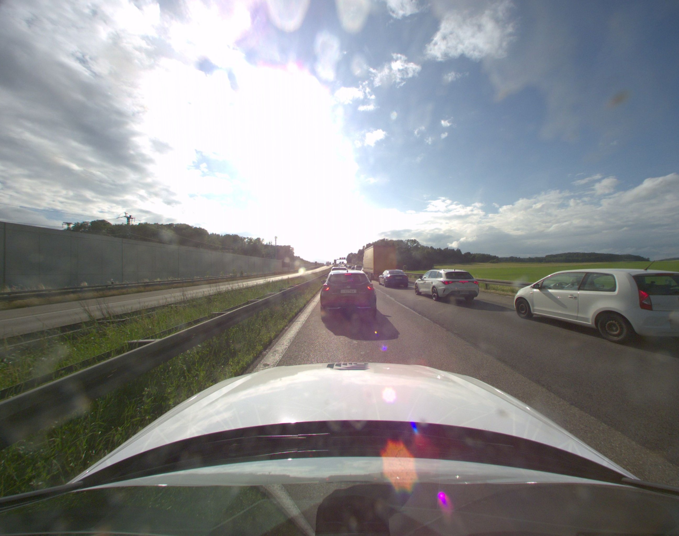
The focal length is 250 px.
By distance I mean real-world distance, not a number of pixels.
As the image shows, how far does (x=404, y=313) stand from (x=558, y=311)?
393cm

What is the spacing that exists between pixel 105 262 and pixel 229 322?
32.1 meters

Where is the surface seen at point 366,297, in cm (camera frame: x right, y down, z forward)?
(67, 92, 761)

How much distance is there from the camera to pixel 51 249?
2191 cm

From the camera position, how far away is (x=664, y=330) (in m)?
4.63

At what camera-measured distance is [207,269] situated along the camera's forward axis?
47.7 metres

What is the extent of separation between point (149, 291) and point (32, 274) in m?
7.81

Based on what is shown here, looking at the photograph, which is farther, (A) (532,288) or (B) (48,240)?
(B) (48,240)

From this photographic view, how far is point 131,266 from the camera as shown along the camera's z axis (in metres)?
30.2

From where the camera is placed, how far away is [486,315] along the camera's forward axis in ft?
25.8

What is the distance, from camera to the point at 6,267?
18876 millimetres

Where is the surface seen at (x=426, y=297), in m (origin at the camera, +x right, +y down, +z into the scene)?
(4.07, 1.54, 12.61)

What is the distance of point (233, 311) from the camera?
19.9 feet

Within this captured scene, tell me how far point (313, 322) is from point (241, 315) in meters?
2.50

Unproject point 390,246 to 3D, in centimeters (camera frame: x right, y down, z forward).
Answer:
(523, -225, 2857)

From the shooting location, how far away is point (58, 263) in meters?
22.5

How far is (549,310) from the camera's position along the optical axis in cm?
657

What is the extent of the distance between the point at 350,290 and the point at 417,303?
168 inches

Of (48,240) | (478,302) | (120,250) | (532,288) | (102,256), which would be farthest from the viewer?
(120,250)

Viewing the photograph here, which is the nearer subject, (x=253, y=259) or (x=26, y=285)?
(x=26, y=285)

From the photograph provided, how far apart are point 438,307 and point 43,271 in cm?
3108

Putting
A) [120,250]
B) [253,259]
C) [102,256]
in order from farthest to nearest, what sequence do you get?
1. [253,259]
2. [120,250]
3. [102,256]

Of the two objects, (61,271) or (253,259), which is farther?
(253,259)
